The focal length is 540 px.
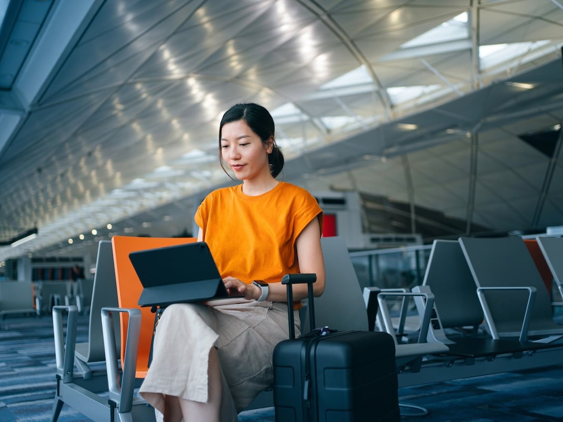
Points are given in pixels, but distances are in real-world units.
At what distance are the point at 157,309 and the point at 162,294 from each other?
53 cm

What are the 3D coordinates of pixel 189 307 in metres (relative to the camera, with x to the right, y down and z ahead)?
(-0.35, 0.36, 2.01)

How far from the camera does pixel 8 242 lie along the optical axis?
4110 centimetres

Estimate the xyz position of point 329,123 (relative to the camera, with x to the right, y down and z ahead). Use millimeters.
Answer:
(2621, -4764, 29211)

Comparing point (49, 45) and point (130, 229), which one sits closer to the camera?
point (49, 45)

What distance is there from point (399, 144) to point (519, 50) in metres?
7.42

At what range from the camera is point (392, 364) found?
2.25m

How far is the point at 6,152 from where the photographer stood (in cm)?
1919

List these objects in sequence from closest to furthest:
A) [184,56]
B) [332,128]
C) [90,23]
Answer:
[90,23] < [184,56] < [332,128]

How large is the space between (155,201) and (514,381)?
47.8m

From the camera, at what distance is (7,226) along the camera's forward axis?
55047 mm

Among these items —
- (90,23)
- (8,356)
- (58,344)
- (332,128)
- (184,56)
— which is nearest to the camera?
(58,344)

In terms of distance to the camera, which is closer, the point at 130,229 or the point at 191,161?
the point at 191,161

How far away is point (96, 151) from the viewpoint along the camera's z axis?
90.3 ft

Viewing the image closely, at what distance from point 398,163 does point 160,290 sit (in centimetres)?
3436

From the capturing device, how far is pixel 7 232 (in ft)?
198

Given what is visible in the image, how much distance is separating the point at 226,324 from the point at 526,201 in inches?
1401

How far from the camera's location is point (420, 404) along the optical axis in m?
4.02

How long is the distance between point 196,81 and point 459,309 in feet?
57.1

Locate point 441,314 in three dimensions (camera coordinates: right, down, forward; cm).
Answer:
(134, 86, 448)

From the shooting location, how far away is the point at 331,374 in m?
1.93

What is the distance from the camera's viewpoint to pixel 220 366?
2.04 m

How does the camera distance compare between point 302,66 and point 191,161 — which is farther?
point 191,161
